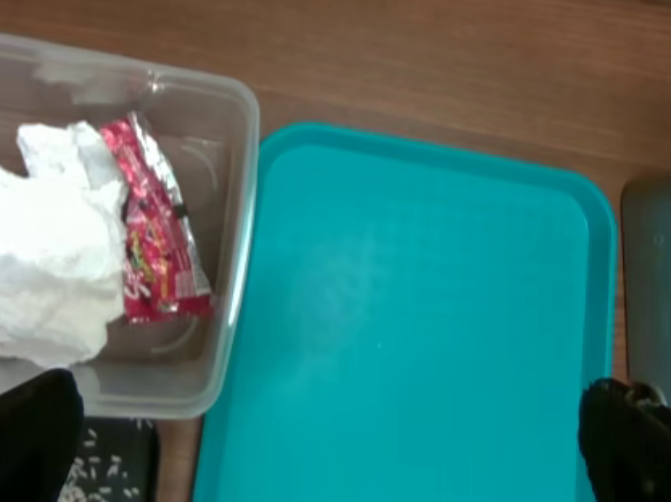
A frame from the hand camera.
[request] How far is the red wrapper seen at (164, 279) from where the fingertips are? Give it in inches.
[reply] 10.9 inches
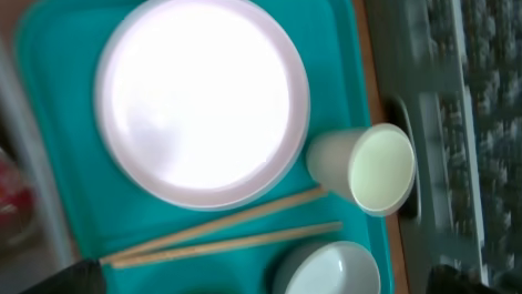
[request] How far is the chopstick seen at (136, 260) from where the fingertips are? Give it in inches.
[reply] 10.1 inches
